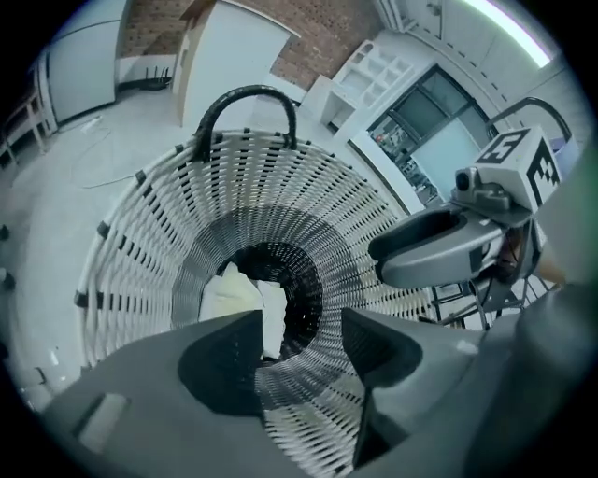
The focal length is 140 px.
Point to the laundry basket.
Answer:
(141, 271)

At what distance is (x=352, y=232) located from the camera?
1.060ft

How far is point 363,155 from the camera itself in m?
2.36

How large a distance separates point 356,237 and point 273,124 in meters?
1.41

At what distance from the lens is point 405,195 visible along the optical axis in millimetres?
2180

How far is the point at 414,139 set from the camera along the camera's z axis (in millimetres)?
1880

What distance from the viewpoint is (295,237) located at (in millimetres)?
398

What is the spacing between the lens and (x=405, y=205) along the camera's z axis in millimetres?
2261

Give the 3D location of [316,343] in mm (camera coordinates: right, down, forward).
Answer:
(39, 253, 304)

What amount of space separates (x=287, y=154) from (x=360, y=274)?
0.930 feet

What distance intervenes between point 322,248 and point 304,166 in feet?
0.74

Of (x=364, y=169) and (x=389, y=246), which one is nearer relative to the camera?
(x=389, y=246)

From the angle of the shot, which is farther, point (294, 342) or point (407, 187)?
point (407, 187)

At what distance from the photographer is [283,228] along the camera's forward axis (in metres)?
0.37

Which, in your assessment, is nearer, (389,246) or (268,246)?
(389,246)

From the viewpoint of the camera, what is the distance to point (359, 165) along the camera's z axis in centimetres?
197.6

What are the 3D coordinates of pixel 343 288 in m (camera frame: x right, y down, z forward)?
(0.108, 0.117, 0.337)

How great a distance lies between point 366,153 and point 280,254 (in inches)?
113.11
